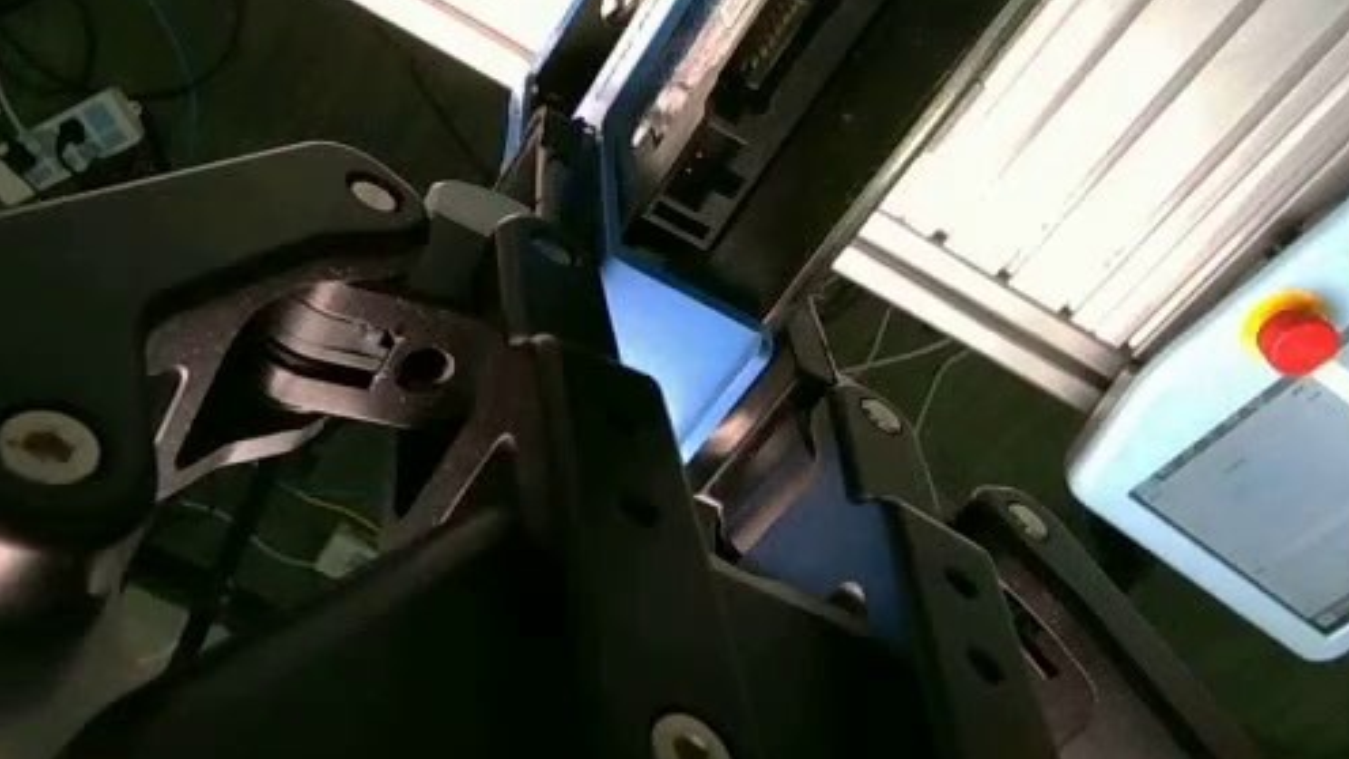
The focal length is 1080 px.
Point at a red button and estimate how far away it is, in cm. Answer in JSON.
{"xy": [1298, 338], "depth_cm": 46.3}
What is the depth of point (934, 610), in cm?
9.2
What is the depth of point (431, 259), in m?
0.12
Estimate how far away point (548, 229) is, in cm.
12.3
